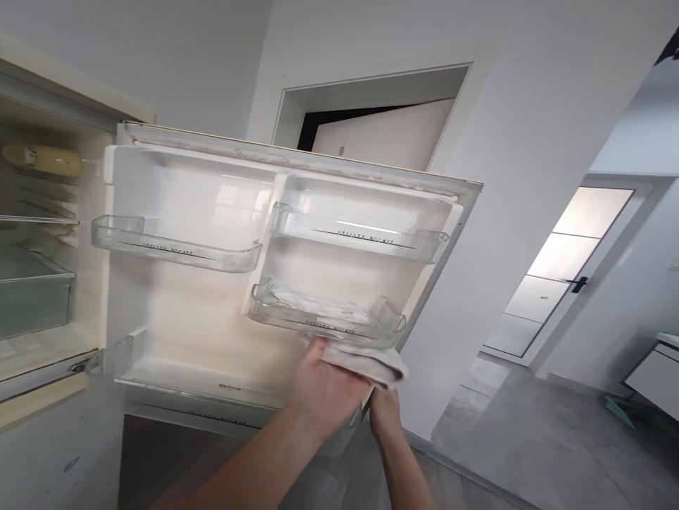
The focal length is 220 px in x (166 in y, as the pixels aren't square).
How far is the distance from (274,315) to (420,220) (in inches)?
10.11

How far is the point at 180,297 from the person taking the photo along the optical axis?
0.342 m

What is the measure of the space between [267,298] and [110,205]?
254 mm

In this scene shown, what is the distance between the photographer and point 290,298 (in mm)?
325

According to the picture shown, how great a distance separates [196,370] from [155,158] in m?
0.475

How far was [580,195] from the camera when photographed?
212.5 centimetres

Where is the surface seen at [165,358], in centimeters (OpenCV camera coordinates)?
(-32.7, 26.1, 36.4)

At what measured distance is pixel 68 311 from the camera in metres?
0.410

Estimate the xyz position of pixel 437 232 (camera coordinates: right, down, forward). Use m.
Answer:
(0.111, -0.035, 0.279)

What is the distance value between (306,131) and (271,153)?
1394 mm

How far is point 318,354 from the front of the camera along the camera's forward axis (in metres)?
0.263

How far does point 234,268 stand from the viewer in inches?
9.96

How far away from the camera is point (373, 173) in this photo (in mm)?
299

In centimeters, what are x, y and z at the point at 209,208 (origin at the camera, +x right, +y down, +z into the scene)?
(-20.4, -9.8, 31.7)

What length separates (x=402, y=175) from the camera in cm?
30.3

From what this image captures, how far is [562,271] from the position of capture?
2.342 m
